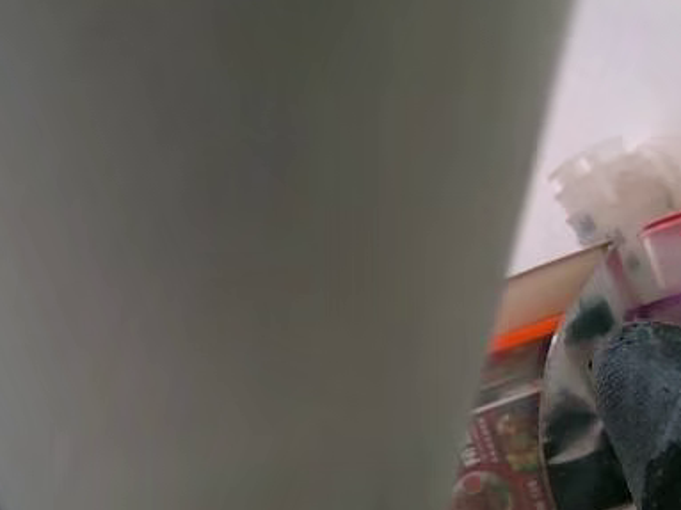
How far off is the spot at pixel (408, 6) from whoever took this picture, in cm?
7.1 cm

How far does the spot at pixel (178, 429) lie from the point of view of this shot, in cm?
6.0 cm

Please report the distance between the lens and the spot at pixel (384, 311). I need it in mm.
65 mm

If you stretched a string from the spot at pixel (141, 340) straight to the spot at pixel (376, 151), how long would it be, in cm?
2.5 cm

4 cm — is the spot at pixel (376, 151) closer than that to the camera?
no

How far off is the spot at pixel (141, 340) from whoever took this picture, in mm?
59 mm

